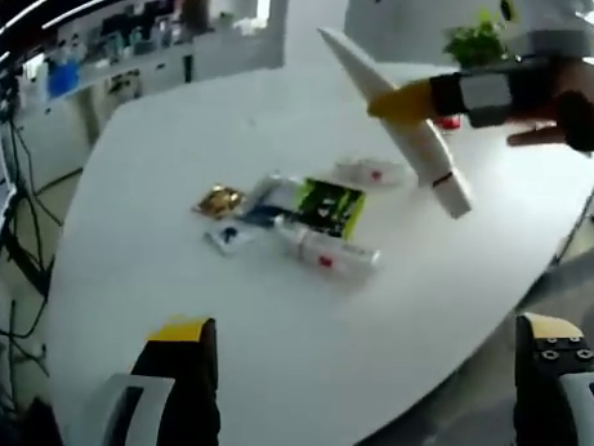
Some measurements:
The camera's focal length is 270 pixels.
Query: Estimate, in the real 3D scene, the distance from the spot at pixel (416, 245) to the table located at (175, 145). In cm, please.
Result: That's roughly 51.2 cm.
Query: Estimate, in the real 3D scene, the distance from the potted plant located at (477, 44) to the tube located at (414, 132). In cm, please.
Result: That's roughly 96.3 cm.
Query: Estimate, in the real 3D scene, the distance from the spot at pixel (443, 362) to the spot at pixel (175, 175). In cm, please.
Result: That's roughly 47.7 cm.
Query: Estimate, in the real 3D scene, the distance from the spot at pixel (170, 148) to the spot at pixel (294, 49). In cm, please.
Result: That's roughly 245.8 cm.
